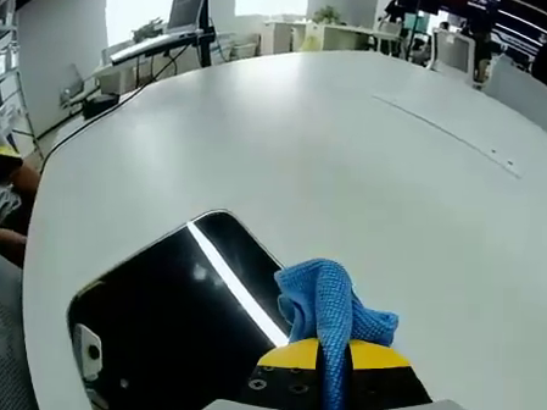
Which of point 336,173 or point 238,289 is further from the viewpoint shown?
point 336,173

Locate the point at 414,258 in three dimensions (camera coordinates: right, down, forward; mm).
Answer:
(100, 37, 161)

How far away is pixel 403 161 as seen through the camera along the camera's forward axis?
0.256m

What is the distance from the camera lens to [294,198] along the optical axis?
213 mm

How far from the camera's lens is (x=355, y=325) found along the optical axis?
0.331 ft

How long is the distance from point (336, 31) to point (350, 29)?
198mm

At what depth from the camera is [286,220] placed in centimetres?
19.4

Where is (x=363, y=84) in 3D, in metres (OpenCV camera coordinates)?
(0.184, -0.266, 0.492)

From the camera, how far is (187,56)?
2301 mm

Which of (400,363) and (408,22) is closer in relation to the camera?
(400,363)

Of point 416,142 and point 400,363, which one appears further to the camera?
point 416,142

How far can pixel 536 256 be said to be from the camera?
0.145m

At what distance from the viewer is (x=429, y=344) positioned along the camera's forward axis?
0.113m

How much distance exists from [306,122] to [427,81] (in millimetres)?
549

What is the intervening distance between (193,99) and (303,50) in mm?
3747

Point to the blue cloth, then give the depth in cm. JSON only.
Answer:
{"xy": [328, 317], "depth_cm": 9.8}

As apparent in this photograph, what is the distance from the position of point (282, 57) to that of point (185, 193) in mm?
677

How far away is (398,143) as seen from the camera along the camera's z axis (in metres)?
0.289
